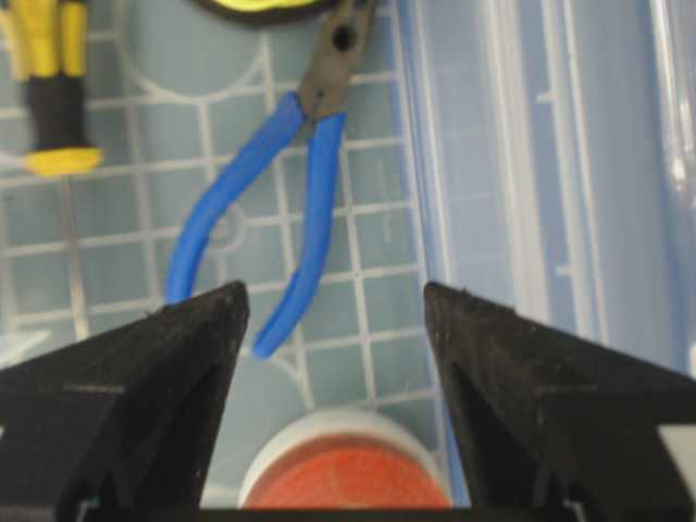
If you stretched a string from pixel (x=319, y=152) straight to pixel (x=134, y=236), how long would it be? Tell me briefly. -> Around 0.071 m.
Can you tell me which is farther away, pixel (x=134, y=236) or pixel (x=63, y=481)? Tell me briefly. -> Pixel (x=134, y=236) lies farther out.
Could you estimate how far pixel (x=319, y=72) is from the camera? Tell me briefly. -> Close to 0.234 m.
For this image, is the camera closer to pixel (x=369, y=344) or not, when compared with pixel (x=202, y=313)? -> nope
